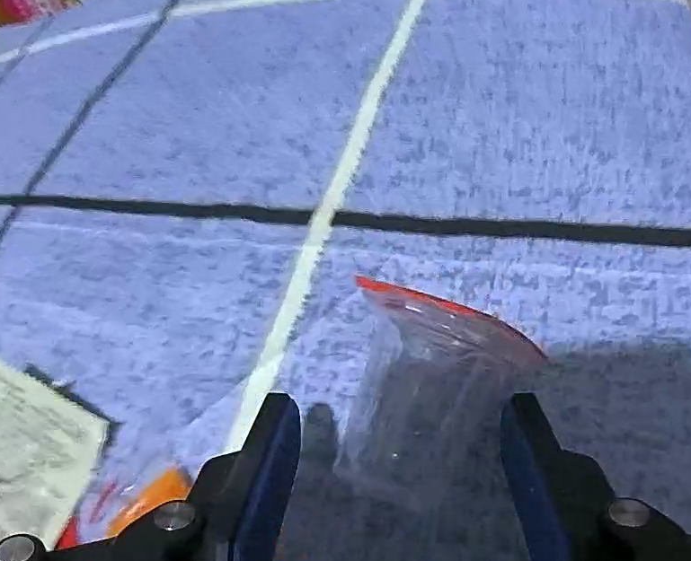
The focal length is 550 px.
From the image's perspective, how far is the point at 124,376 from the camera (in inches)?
6.51

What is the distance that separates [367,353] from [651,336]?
7.6 centimetres

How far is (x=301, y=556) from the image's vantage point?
0.400 ft

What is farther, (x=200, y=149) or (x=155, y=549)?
(x=200, y=149)

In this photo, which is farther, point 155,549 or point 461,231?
point 461,231

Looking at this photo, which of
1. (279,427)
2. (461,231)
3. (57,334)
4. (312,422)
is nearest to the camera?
(279,427)

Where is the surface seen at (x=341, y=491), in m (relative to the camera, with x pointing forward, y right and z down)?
(0.129, -0.002, 0.052)

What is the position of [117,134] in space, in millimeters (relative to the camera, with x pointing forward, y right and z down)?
(247, -112, -70)

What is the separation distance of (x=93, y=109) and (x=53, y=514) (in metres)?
0.214

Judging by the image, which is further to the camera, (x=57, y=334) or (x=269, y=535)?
(x=57, y=334)

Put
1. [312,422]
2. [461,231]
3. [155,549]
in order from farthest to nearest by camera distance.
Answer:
[461,231] > [312,422] > [155,549]

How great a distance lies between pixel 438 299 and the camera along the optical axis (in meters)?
0.146

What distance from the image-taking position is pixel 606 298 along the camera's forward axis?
137 millimetres

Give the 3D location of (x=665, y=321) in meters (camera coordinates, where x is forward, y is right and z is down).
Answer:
(0.129, 0.084, 0.011)

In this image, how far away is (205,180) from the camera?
207 millimetres

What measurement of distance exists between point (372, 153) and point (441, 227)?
44 mm

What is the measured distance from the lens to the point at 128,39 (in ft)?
1.010

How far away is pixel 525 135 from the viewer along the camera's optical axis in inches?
6.99

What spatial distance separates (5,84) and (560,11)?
378mm

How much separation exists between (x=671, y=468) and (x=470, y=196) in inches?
3.97

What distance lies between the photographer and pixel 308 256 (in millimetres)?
172

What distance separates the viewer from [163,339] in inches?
6.67

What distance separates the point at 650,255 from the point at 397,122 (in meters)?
0.102
